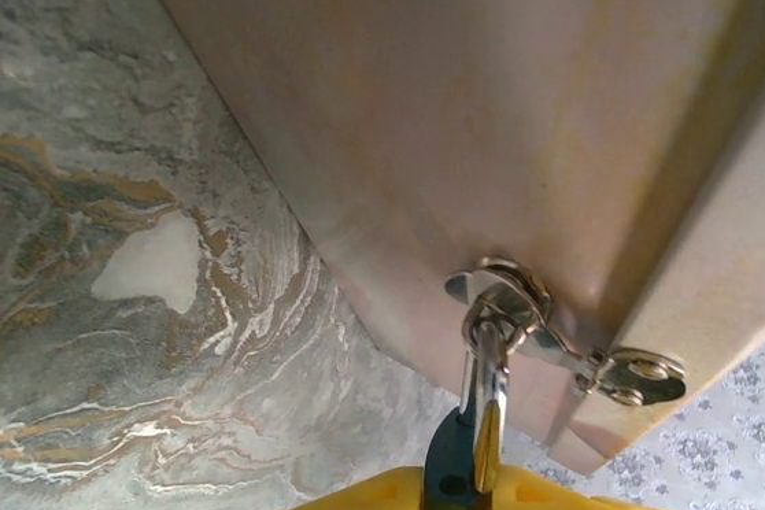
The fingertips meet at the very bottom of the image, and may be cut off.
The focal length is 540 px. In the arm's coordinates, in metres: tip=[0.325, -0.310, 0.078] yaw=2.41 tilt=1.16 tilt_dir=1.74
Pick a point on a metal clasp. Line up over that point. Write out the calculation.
Metal clasp: pixel (549, 343)
Going straight down, the gripper lands at: (188, 340)
Gap right in the picture ≈ 0.023 m
Gap up in the picture ≈ 0.024 m
Picture right, in the arm's axes = (cos(yaw), sin(yaw)) = (cos(2.41), sin(2.41)) = (-0.744, 0.668)
Picture up, in the arm's axes = (-sin(yaw), cos(yaw)) = (-0.668, -0.744)
Move = gap right × picture right + gap up × picture up = 0.023 × (-0.744, 0.668) + 0.024 × (-0.668, -0.744) = (-0.033, -0.002) m
Goal = tip + move = (0.325, -0.310) + (-0.033, -0.002) = (0.292, -0.312) m
Distance to move = √((-0.033)² + (-0.002)²) = 0.033 m
Lined up to begin with (within 0.02 m)? 0.033 ≥ 0.02, so no
